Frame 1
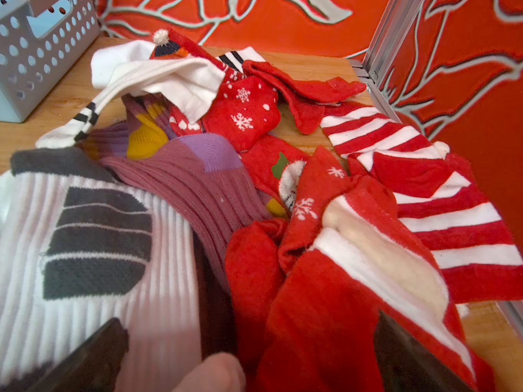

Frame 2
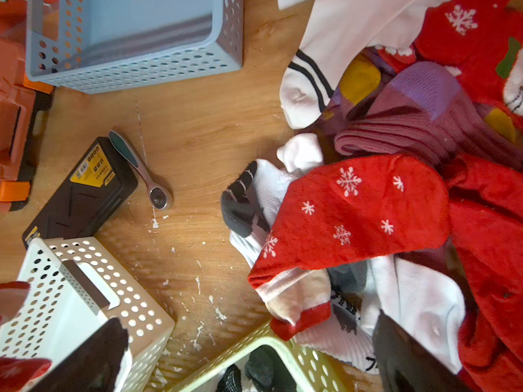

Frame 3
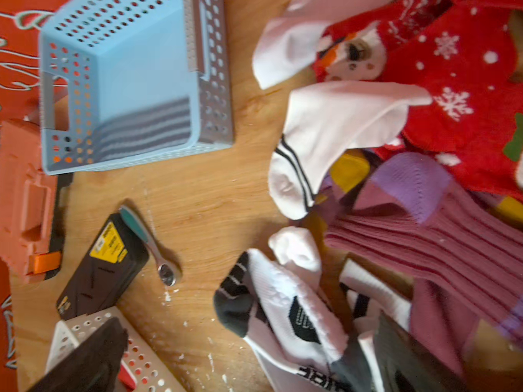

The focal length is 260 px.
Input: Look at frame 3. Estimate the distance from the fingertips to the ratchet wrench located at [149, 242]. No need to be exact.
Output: It's 33 centimetres.
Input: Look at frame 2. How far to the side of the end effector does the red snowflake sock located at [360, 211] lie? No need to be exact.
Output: I'd say 9 centimetres to the right.
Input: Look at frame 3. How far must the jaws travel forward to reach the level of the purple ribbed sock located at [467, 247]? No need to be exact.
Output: About 8 centimetres, forward only.
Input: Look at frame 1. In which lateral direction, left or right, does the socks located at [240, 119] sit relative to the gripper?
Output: Confirmed: left.
